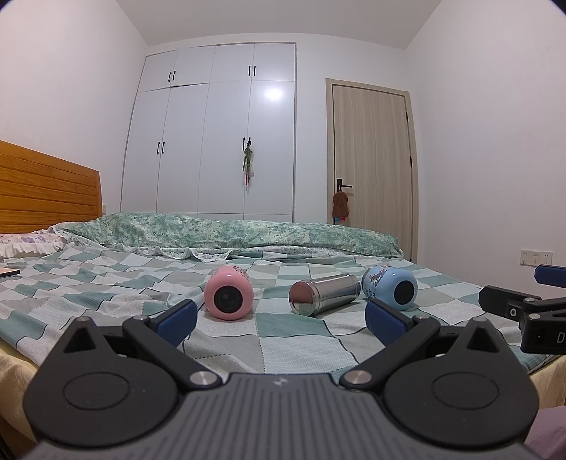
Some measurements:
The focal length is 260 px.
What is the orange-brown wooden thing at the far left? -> The bed's headboard
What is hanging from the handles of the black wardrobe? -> The wardrobe is white, not black, and a small decoration with a reddish top hangs from its handles.
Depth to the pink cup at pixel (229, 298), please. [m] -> 0.40
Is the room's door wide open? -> No, it's closed
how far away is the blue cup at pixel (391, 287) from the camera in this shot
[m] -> 0.44
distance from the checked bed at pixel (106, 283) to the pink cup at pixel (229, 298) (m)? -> 0.38
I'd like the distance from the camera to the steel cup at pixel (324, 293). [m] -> 0.44
